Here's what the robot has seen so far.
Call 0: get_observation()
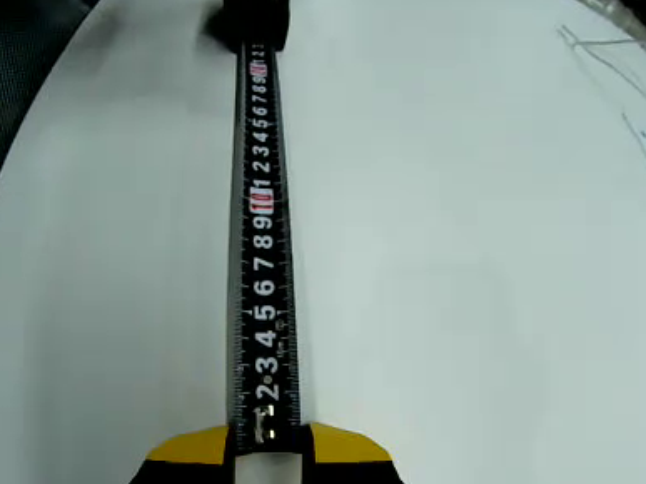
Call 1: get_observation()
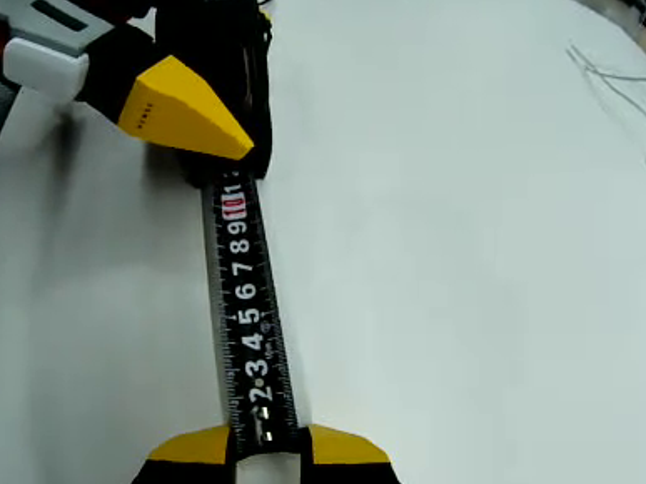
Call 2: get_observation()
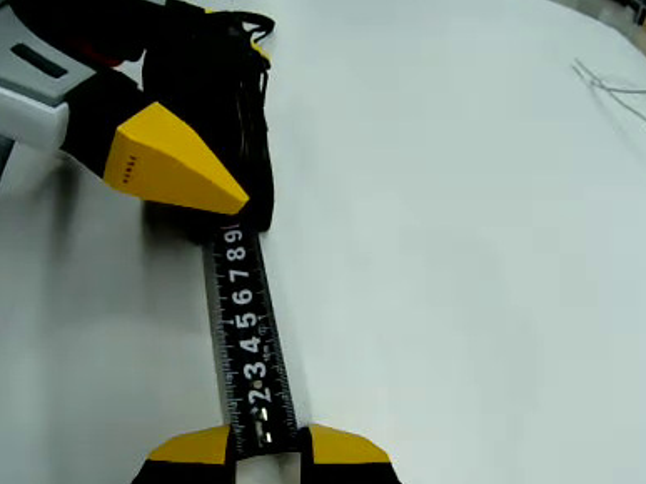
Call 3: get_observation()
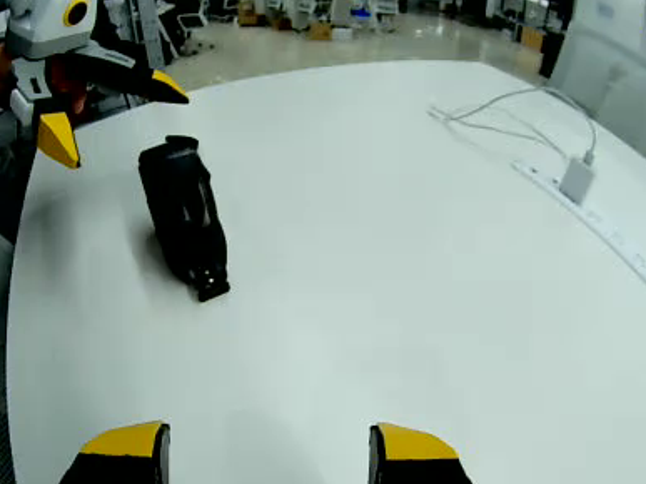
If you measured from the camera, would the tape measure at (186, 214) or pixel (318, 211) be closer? That's the tape measure at (186, 214).
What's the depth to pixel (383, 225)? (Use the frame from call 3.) 29.1 centimeters from the camera.
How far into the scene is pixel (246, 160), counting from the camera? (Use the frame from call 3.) I'd estimate 35.8 centimeters.
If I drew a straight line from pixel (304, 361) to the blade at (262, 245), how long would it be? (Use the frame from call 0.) That's roughly 4.8 centimeters.
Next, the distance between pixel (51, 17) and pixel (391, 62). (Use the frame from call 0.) 32.9 centimeters or so.
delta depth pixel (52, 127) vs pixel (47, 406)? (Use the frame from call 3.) 3.7 centimeters farther.
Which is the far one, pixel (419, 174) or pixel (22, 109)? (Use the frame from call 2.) Pixel (419, 174) is further.
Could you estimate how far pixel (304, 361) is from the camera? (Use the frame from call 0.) I'd estimate 13.2 centimeters.
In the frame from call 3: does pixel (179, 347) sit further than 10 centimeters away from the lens yes
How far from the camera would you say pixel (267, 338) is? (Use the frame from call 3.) The depth is 21.3 centimeters.
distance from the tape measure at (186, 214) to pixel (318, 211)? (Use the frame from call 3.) Around 11.5 centimeters, point to point.
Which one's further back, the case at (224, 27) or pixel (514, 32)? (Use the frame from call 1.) It's pixel (514, 32).
